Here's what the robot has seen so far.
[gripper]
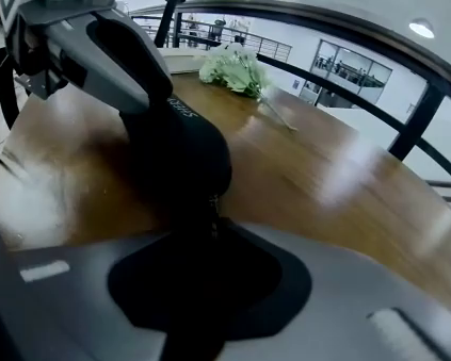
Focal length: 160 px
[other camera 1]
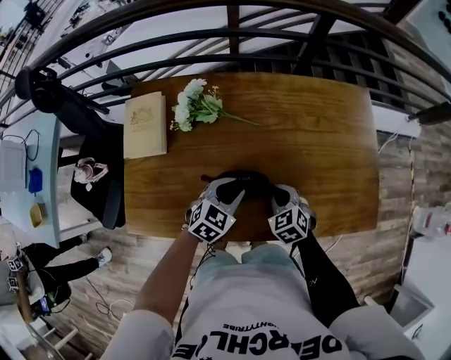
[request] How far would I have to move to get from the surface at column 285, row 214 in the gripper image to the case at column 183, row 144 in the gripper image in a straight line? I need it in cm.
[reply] 10.5cm
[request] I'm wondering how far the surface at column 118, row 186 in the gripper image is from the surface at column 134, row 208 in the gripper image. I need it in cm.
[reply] 2.7cm
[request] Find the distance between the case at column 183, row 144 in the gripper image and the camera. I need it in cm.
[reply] 11.0cm
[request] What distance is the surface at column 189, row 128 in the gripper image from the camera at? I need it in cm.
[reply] 11.6cm
